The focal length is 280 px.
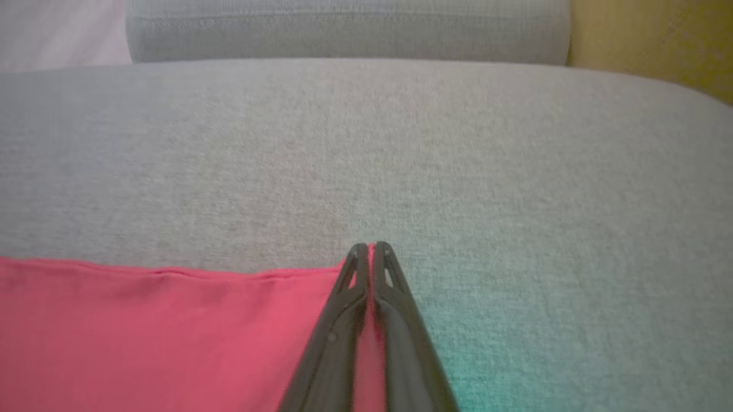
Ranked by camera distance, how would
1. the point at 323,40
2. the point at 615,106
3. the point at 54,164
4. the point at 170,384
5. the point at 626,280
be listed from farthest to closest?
the point at 323,40 → the point at 615,106 → the point at 54,164 → the point at 626,280 → the point at 170,384

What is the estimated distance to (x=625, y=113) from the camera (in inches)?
7.25

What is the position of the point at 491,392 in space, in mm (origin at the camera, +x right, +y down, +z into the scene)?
(48, 63, 107)

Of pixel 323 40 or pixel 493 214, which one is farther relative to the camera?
pixel 323 40

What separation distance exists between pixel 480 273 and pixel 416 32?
285 mm

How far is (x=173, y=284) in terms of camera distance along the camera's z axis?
0.388ft

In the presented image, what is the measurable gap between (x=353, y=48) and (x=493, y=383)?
330 millimetres

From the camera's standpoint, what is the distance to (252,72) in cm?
19.5

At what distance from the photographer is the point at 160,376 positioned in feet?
0.33

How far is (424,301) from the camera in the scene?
0.12 m

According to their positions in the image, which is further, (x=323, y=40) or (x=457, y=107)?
(x=323, y=40)

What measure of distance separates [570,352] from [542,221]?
0.06 m

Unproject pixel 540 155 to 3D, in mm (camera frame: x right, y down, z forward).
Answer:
(99, -42, 159)

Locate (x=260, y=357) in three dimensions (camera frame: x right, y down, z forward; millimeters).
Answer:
(-40, 48, 104)

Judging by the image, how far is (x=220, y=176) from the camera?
0.482 feet

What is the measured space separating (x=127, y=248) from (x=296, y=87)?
13.5 cm

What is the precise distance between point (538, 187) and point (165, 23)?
1.319 ft

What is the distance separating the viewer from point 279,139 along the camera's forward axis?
16.0 cm

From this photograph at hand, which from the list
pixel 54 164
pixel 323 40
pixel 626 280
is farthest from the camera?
pixel 323 40

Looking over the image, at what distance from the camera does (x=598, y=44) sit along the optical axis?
0.31 metres

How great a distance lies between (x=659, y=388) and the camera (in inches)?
4.28

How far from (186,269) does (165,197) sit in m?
0.04

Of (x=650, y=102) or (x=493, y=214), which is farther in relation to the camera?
(x=650, y=102)
